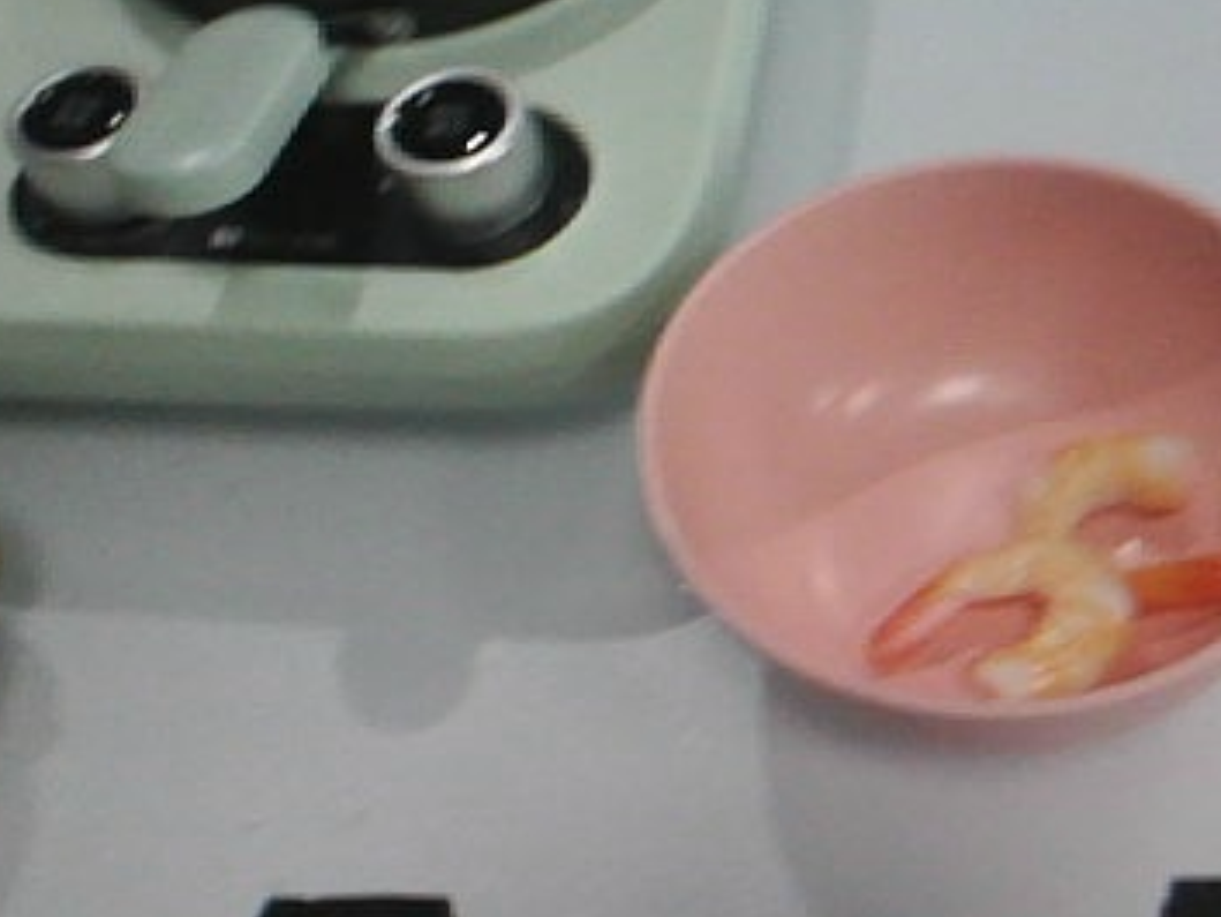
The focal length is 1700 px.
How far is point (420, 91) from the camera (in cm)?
35.8
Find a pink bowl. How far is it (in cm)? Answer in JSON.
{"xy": [866, 378], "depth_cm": 36.6}
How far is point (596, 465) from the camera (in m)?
0.397
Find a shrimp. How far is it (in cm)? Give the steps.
Location: (1112, 468)
Edges: (1026, 497), (1195, 460)
Size in the image = √((1195 - 1026)² + (497 - 460)²) = 173 px
True size ≈ 3.5 cm
Depth = focal length · true size / size in the image = 1700 · 3.5 / 173 = 34.4 cm
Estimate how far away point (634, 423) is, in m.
0.402
